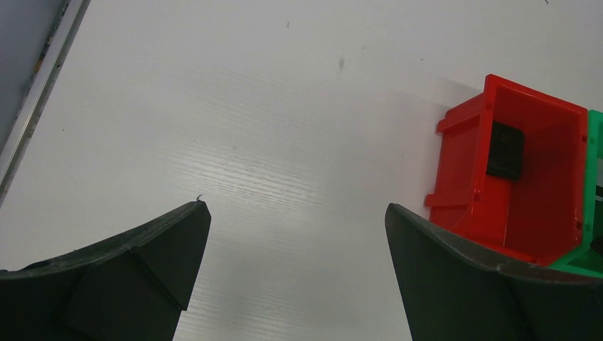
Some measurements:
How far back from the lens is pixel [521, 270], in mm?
The depth is 69 mm.
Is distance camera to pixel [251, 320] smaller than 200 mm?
no
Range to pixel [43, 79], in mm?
I'd estimate 293 mm.
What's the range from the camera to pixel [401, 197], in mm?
Estimated at 341 mm.
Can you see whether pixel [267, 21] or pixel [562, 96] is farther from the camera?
Farther: pixel [562, 96]
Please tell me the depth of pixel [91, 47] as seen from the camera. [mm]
About 300 mm.
